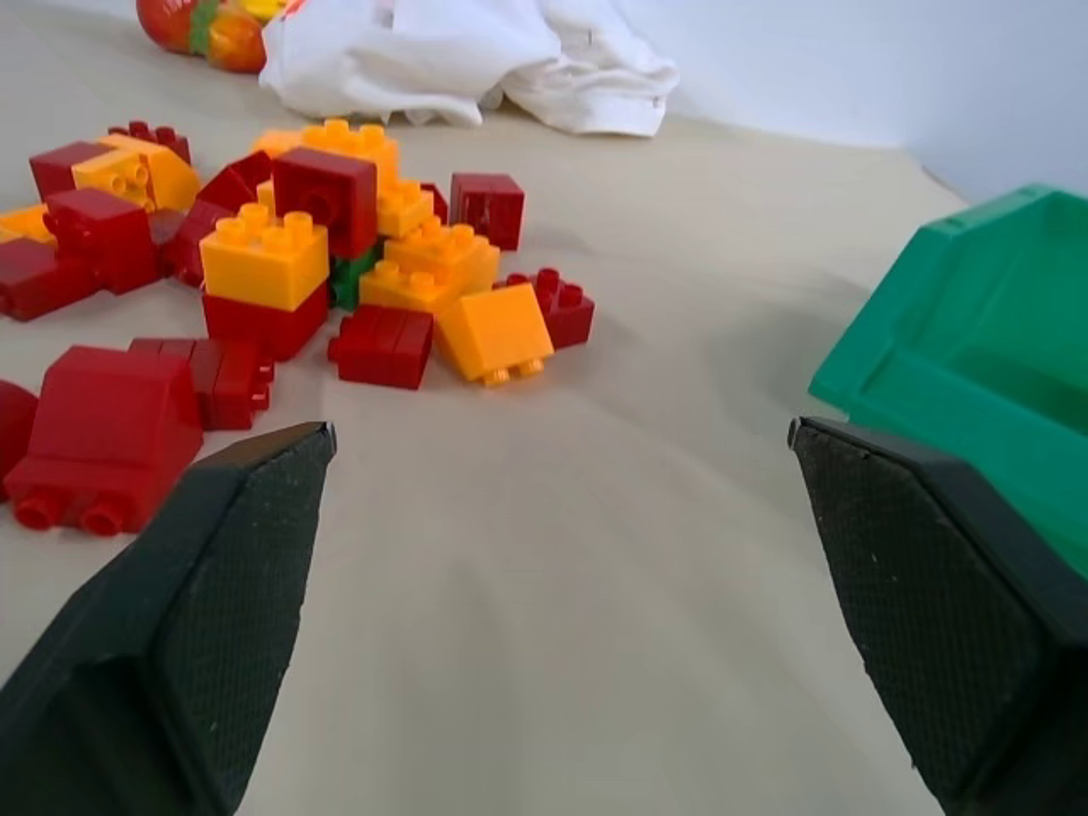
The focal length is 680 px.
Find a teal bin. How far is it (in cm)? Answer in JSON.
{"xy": [961, 357], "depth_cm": 31.7}
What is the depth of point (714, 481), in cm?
22.5
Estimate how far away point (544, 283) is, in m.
0.267
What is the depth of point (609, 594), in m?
0.181
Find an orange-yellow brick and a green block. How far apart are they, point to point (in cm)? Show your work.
Orange-yellow brick: pixel (493, 332), depth ≈ 23.9 cm
Green block: pixel (345, 272), depth ≈ 25.0 cm
Difference in the image plane ≈ 6.0 cm
Depth difference = 25.0 − 23.9 = 1.1 cm
Straight-line distance = √(difference in the image plane² + depth difference²) = √(6.0² + 1.1²) = 6.1 cm
